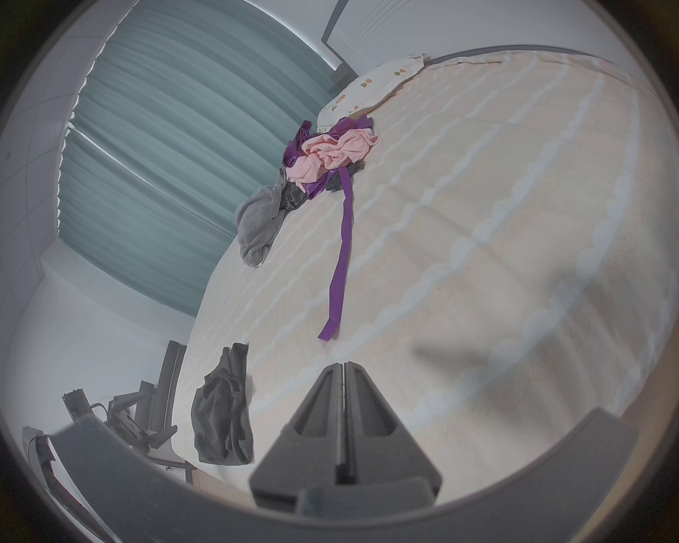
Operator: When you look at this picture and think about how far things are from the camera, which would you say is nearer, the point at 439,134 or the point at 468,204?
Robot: the point at 468,204
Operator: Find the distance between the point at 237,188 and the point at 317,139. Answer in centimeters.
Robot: around 143.0 cm
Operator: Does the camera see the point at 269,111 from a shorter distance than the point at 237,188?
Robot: yes
